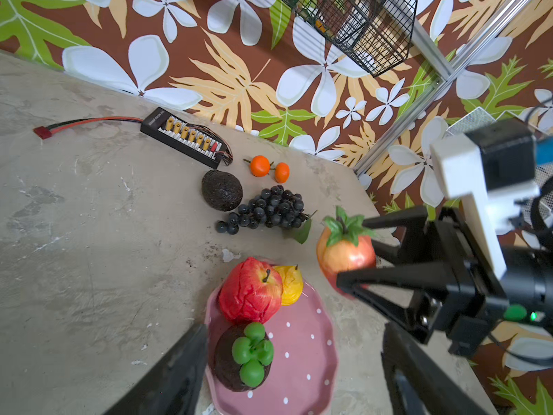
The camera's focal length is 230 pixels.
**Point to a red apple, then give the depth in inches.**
column 250, row 291, 10.1 inches

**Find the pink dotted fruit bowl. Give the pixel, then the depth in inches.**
column 299, row 344, 12.7 inches

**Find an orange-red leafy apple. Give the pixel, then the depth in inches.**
column 345, row 251, 7.4 inches

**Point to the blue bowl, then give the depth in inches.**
Not in this picture

